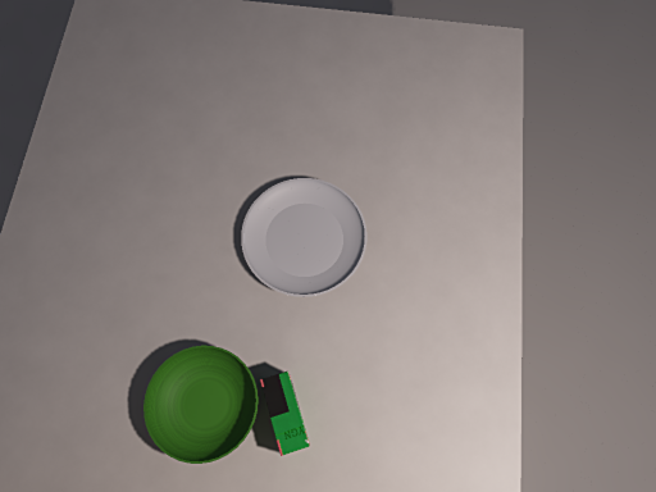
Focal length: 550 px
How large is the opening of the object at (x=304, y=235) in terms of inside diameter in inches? 7.7
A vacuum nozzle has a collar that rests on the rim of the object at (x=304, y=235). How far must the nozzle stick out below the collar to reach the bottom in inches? 0.8
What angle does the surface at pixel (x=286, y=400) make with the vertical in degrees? 89
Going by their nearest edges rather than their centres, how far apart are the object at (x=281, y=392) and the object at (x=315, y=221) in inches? 4.6
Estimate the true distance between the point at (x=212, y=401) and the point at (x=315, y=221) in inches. 12.9
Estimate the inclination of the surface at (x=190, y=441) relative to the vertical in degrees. 56
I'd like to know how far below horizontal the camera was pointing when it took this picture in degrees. 72
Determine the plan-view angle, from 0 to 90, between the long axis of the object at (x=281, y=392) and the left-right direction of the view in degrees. 72
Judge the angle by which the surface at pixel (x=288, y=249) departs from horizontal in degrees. 0
